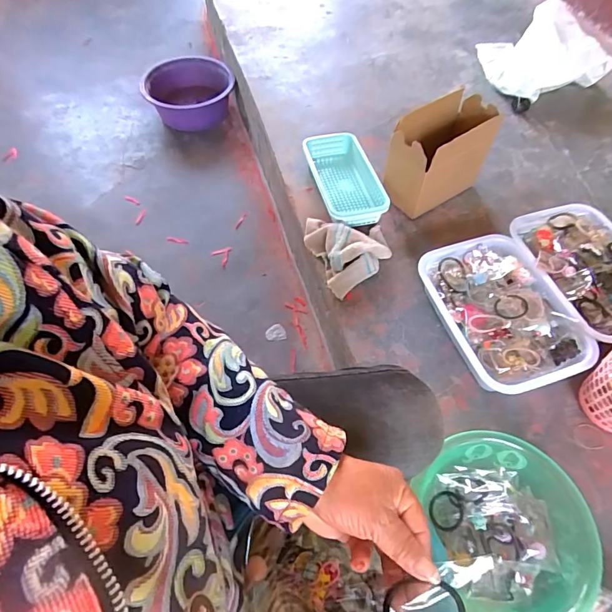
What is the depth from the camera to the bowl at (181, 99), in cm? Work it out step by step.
Opposite edges: (139, 89), (233, 89)
True size across the view ≈ 30.7 cm
Size in the image = 233 - 139 = 94 px
Focal length ≈ 410 px
Depth = focal length * true size / size in the image = 410 * 30.7 / 94 = 133.9 cm
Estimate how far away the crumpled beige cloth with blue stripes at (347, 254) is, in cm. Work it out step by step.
Opposite edges: (307, 219), (348, 294)
True size across the view ≈ 17.2 cm
Size in the image = sqrt((348 - 307)^2 + (294 - 219)^2) = 85 px
Depth = focal length * true size / size in the image = 410 * 17.2 / 85 = 83.0 cm
